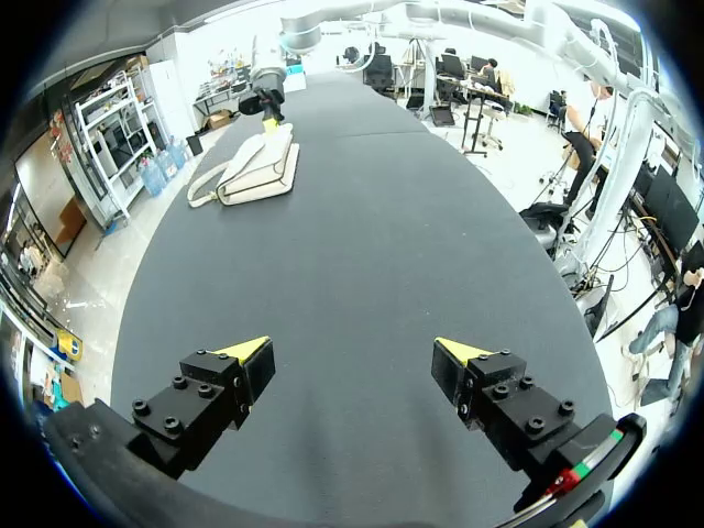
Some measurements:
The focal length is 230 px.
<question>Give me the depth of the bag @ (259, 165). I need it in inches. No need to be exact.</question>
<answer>14</answer>
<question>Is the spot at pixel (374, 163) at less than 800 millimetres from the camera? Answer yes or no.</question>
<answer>Yes.</answer>
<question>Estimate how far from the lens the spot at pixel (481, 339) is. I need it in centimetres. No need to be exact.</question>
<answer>21</answer>
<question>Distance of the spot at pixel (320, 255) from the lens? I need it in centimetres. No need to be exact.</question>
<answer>29</answer>
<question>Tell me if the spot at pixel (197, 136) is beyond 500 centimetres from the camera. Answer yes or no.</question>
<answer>No.</answer>
